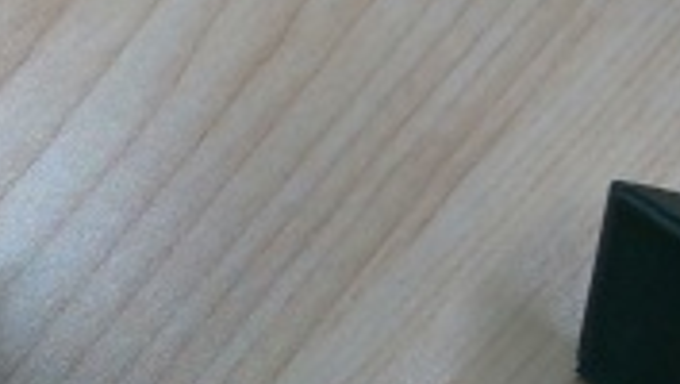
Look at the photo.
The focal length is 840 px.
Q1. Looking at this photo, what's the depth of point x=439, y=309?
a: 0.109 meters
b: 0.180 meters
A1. a

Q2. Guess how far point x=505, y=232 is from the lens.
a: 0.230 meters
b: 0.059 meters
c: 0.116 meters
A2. c

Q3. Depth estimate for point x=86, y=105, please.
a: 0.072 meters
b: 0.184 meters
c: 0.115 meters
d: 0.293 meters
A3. c

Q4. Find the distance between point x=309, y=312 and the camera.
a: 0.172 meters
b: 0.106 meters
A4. b

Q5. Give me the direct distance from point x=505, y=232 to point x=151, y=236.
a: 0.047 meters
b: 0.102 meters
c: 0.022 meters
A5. a

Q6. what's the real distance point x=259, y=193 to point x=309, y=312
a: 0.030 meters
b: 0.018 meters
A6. b

